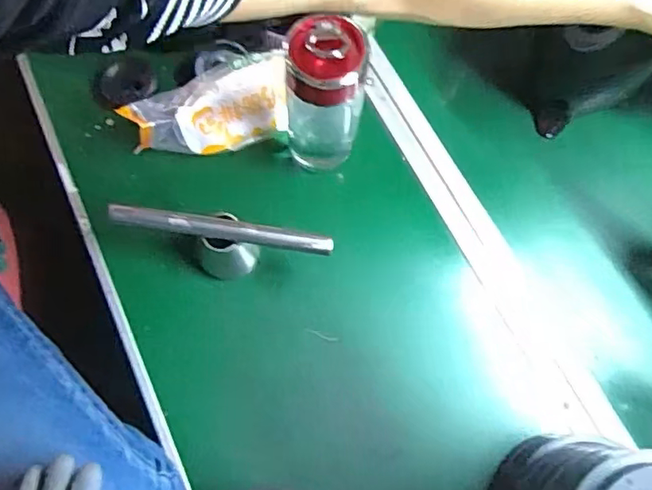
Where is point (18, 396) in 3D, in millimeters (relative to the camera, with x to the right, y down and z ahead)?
(-242, 118, 436)

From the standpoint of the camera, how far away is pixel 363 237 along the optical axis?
0.570m

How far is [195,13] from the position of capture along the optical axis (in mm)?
247

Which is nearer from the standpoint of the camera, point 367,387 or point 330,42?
point 330,42

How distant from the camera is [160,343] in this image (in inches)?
20.69

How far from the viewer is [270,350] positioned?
52.9 cm

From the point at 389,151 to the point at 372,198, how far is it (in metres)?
0.052

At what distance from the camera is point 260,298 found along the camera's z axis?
0.542 metres

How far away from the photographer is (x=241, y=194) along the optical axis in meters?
0.580

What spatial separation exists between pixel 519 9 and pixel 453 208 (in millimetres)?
291

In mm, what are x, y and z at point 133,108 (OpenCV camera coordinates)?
(-187, -132, 529)

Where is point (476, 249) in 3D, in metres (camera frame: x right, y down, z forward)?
(0.157, 0.004, 0.591)

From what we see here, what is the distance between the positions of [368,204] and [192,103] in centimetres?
20.2

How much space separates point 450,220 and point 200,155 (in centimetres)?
27.2

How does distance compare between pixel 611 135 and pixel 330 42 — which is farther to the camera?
pixel 611 135

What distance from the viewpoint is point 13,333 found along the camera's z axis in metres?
0.473

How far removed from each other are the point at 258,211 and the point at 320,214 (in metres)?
0.065

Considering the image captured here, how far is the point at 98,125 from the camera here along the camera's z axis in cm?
58.9

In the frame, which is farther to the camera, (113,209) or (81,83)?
(81,83)

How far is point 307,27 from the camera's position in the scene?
430 millimetres

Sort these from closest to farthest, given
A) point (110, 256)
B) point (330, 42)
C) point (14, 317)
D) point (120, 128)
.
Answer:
point (330, 42) → point (14, 317) → point (110, 256) → point (120, 128)

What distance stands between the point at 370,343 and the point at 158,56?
0.385 m

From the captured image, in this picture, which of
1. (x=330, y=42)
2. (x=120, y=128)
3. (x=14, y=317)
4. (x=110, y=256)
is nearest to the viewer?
(x=330, y=42)
